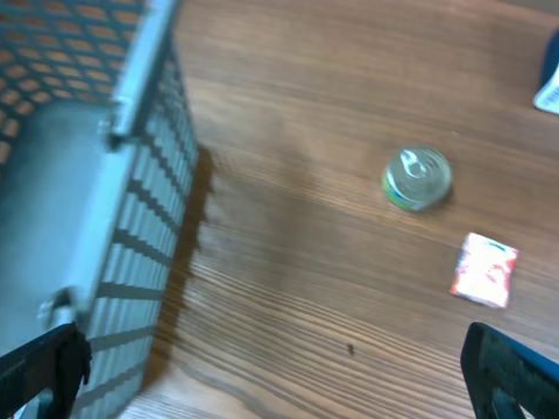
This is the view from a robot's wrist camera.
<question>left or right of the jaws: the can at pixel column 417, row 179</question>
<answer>right</answer>
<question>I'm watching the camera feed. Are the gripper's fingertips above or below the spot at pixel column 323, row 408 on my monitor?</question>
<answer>above</answer>
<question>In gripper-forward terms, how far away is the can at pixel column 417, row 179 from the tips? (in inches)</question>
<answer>13.9</answer>
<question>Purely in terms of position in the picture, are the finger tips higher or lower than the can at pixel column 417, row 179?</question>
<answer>lower</answer>
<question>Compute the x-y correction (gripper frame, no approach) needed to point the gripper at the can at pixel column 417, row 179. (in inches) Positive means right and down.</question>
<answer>[6.8, 3.7]</answer>
